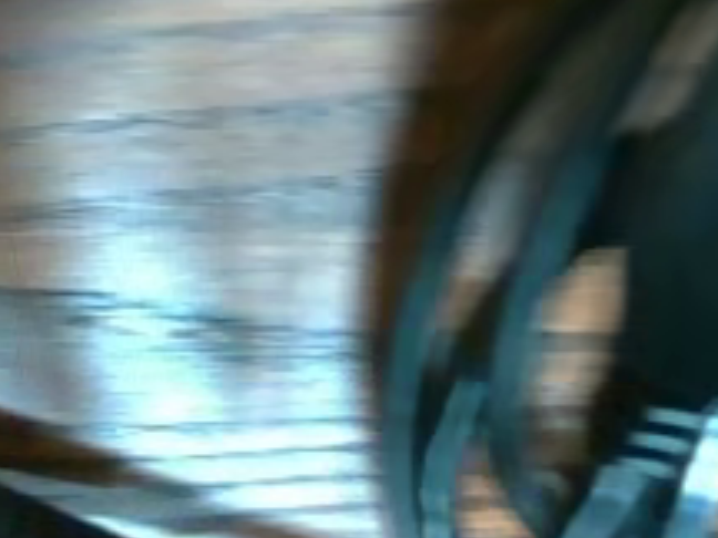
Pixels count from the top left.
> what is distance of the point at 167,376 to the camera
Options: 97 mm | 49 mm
97 mm
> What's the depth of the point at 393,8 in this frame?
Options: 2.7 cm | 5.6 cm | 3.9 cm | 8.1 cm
8.1 cm
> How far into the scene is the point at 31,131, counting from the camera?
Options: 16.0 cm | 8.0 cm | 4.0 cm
8.0 cm
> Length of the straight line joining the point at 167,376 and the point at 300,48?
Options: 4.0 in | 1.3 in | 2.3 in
1.3 in
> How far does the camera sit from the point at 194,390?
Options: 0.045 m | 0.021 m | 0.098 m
0.098 m
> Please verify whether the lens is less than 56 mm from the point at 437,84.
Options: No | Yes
No
